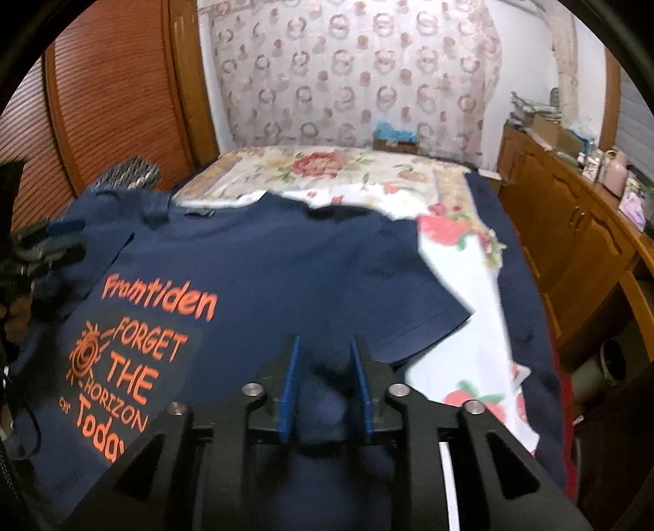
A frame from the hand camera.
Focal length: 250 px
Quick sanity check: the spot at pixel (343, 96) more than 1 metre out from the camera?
Yes.
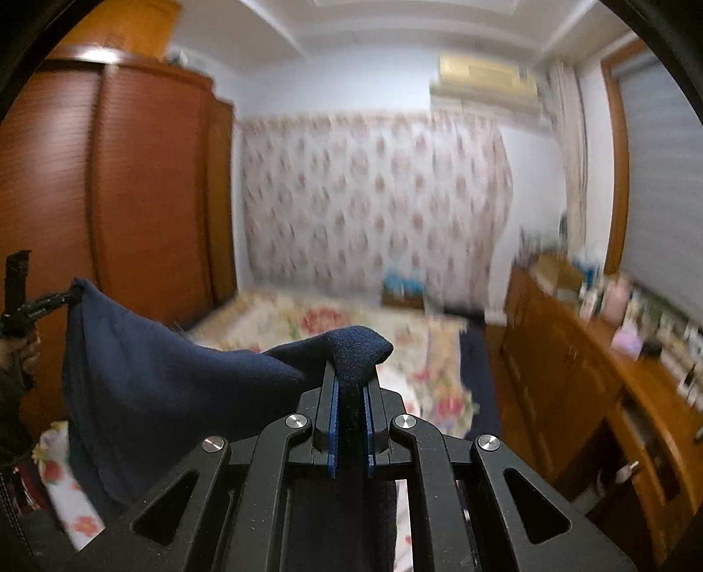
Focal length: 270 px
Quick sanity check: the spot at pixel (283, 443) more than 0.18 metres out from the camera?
No.
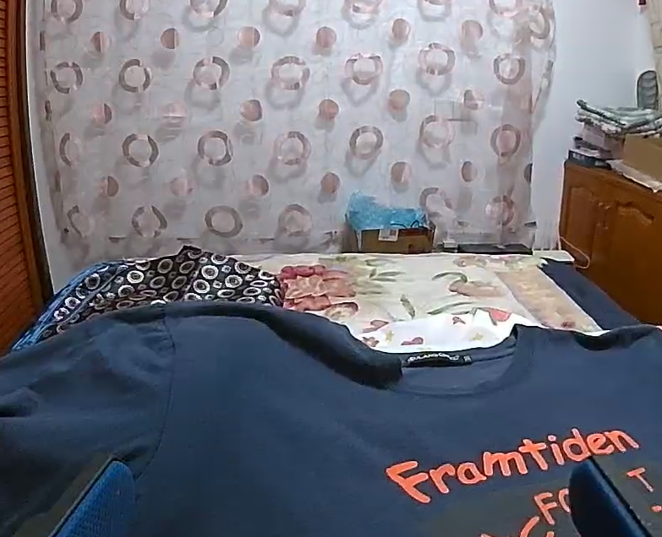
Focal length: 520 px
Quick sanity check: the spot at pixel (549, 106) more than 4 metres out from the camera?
No.
